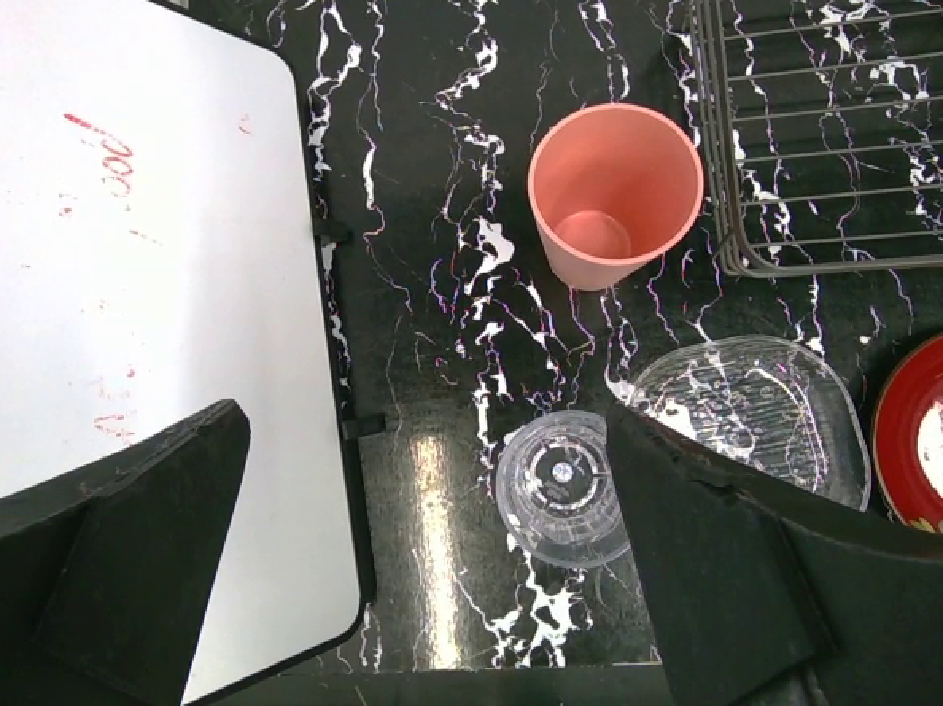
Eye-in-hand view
If the salmon-pink cup at (616, 172) were pushed sideways toward the image's nearest edge, would it go left or right?
=> right
If the camera rolled a full turn around its lens axis, which side of the image would the red floral plate at (908, 412) be on, left or right?
=> right
